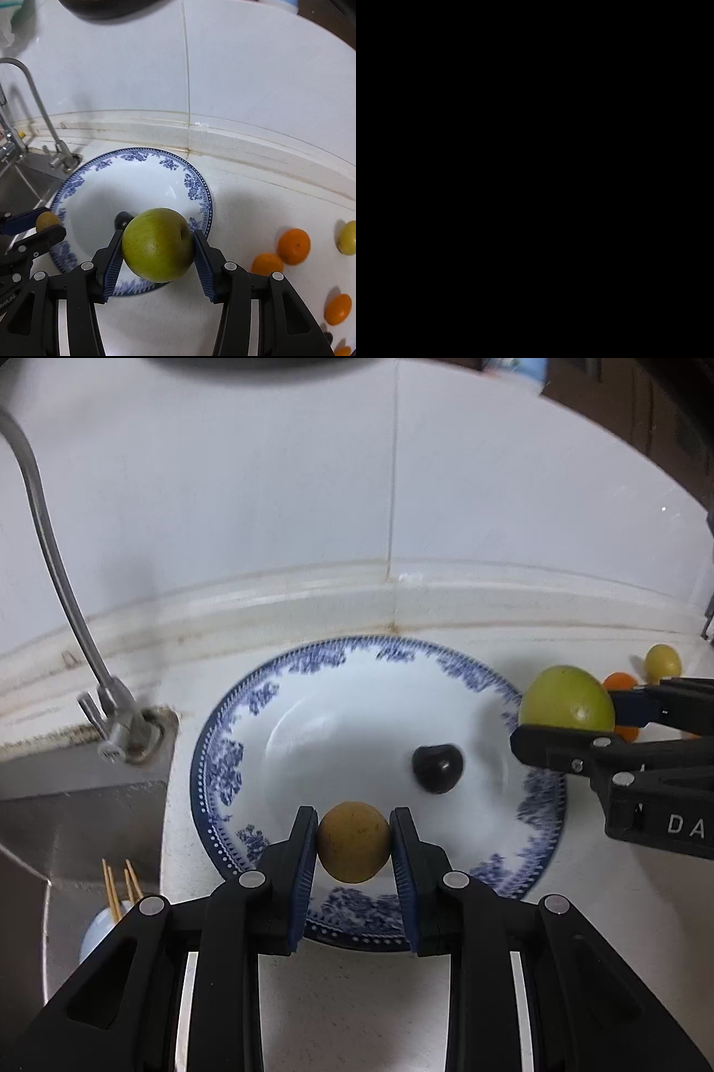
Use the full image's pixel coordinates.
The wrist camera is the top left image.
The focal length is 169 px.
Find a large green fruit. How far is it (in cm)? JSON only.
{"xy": [157, 245], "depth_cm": 8.9}
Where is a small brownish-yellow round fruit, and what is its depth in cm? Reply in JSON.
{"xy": [46, 221], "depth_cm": 13.4}
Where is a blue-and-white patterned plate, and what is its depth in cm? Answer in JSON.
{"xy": [197, 189], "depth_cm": 20.6}
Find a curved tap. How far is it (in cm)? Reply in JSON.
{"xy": [40, 110], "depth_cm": 20.8}
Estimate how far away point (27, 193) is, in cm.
28.6
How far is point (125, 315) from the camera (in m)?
0.128
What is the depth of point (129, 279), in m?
0.144
